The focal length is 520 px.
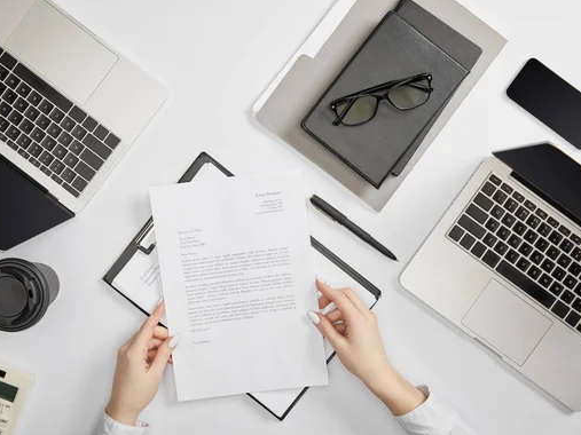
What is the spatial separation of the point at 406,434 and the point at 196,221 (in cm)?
52

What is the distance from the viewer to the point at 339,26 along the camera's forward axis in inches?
34.9

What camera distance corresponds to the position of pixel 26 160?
837mm

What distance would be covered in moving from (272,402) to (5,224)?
54 centimetres

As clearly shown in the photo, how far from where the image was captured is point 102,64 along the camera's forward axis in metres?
0.86

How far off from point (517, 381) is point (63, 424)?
2.61 feet

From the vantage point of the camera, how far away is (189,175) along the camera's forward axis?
2.89 ft

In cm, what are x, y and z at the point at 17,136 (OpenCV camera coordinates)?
(-45, -13, 84)

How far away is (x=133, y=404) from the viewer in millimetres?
841

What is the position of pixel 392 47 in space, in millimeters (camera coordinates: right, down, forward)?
(167, -280, 850)

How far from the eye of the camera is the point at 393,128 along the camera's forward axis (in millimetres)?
845

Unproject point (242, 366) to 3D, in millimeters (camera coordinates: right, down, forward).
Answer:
(-82, 253, 870)

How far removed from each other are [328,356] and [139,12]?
26.8 inches

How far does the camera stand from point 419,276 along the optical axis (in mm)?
875

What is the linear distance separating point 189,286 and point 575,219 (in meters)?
0.65

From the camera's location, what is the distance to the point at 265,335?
34.3 inches

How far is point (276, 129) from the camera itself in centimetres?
88

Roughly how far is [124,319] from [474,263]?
0.60 m
